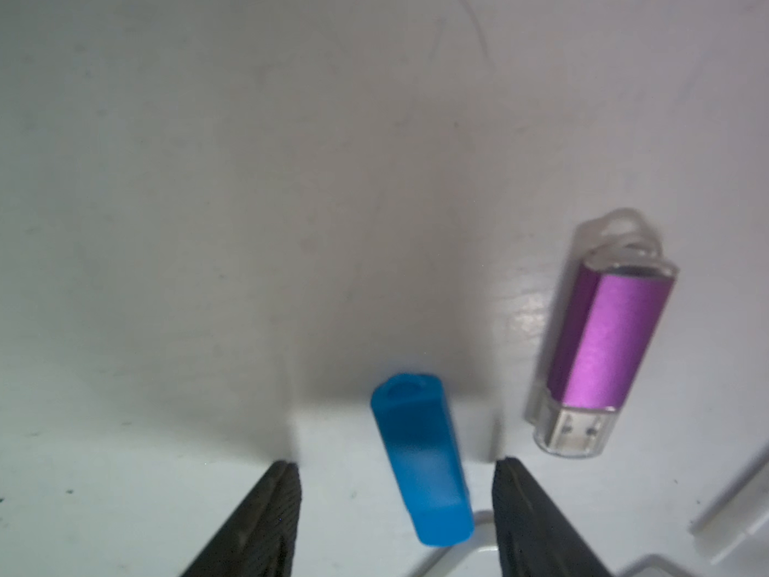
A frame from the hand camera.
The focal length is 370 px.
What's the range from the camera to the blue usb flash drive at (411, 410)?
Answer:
About 8.5 centimeters.
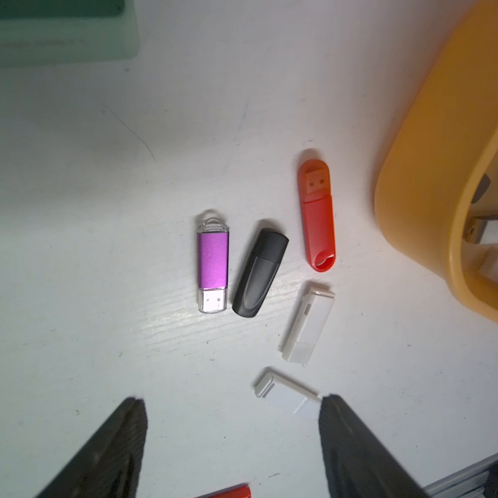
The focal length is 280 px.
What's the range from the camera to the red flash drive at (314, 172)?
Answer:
About 15.3 centimeters.
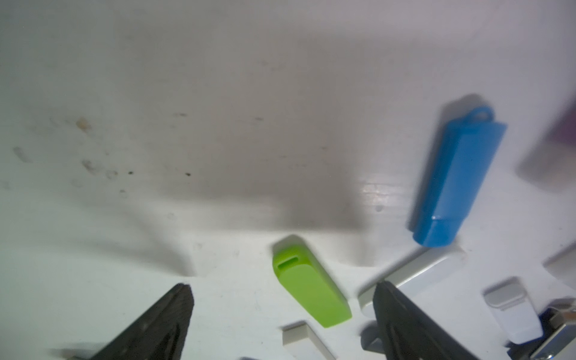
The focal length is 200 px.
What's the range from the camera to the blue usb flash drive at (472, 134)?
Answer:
About 6.5 centimeters.
